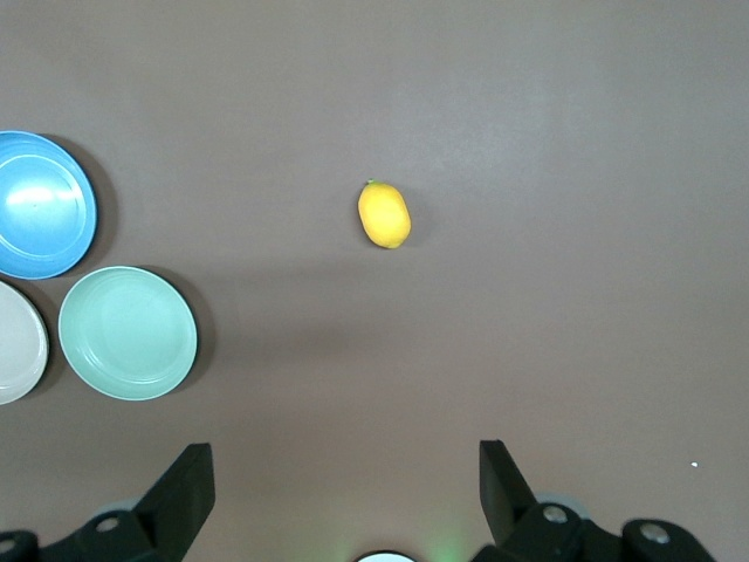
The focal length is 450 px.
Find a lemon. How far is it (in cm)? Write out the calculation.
Position in the image: (383, 211)
Opposite edges: (372, 180), (395, 247)
Span in the image = sqrt((395 - 372)^2 + (247 - 180)^2) = 71 px
Physical span ≈ 8.8 cm
Distance = focal length * physical span / span in the image = 450 * 8.8 / 71 = 55.8 cm
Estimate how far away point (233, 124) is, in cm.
59.5
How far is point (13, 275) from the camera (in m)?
0.63
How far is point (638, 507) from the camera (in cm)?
67.9
